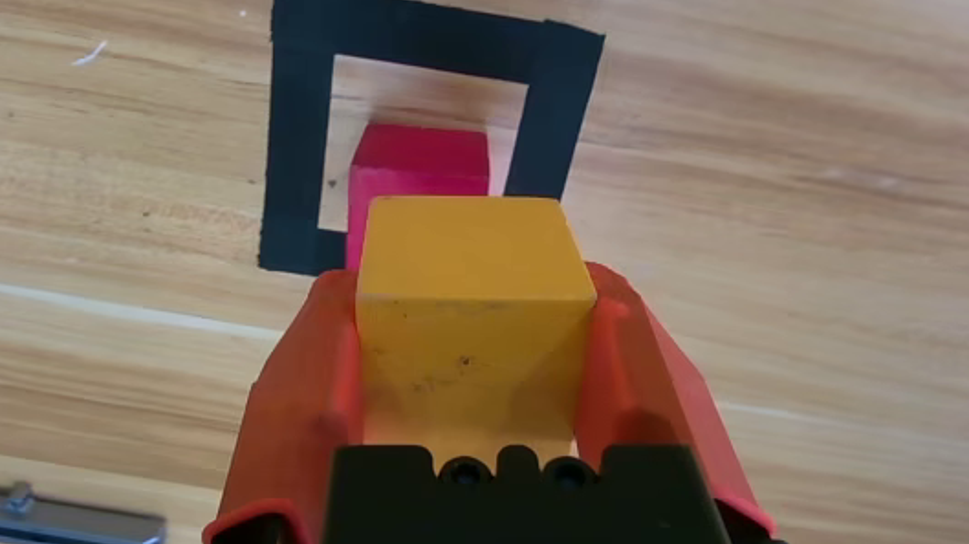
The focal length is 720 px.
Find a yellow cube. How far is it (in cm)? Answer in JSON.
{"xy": [475, 303], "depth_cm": 12.1}
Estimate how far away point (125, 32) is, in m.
0.227
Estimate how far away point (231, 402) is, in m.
0.295
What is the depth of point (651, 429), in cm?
10.0
